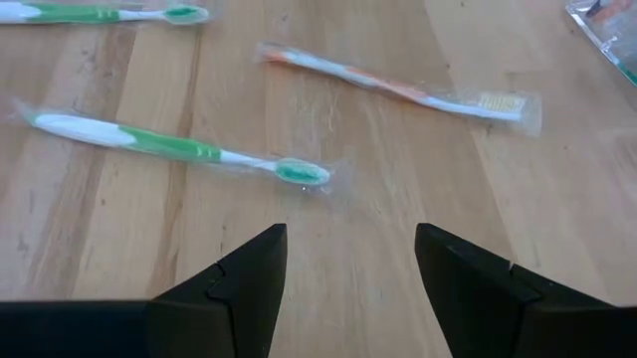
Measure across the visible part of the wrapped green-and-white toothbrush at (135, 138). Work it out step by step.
Actual span ≈ 19.1 cm
Edge pixels: (24, 117), (329, 177)
Span in the image = sqrt((329 - 24)^2 + (177 - 117)^2) = 311 px
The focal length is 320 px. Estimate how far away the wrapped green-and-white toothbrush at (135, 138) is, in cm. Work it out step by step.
Distance = focal length * actual span / span in the image = 320 * 19.1 / 311 = 19.7 cm
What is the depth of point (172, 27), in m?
0.243
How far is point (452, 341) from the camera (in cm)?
8.3
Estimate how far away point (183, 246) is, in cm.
16.9
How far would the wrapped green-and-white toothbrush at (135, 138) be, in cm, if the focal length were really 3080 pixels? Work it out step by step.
Distance = focal length * actual span / span in the image = 3080 * 19.1 / 311 = 189.2 cm
